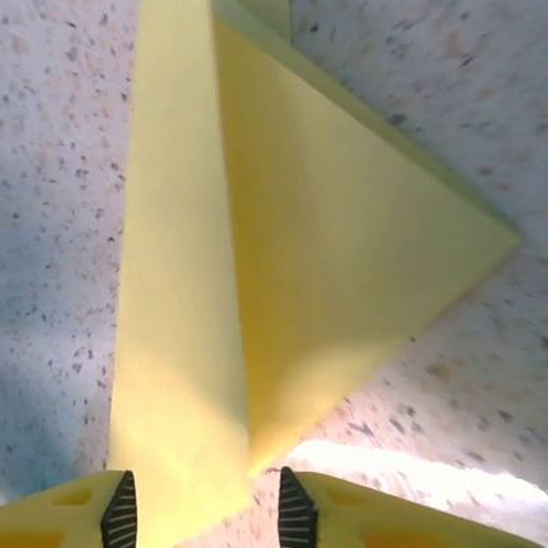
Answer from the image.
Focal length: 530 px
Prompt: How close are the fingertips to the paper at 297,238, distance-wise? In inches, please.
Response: 2.1 inches

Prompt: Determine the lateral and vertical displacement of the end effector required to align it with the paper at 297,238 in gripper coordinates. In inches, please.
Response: right: 0.7 inches, up: 1.4 inches

